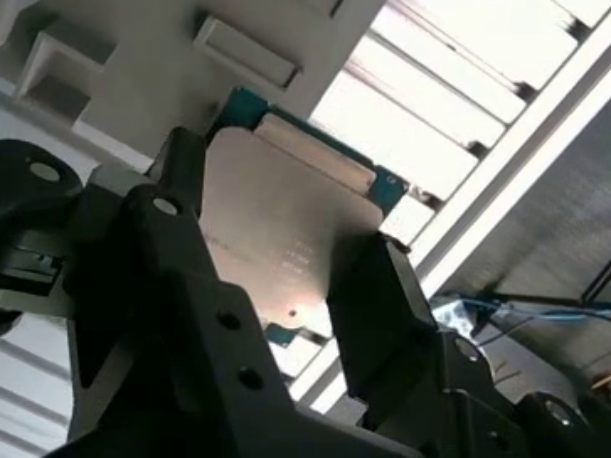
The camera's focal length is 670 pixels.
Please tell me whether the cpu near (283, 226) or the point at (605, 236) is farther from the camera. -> My answer is the point at (605, 236).
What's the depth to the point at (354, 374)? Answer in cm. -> Estimated at 13.7 cm.
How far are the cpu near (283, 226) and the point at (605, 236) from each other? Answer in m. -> About 1.385 m, straight-line.
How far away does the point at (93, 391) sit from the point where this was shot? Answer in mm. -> Around 95 mm.
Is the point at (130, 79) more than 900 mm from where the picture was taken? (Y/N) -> N
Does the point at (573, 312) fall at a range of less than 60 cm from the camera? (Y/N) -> N
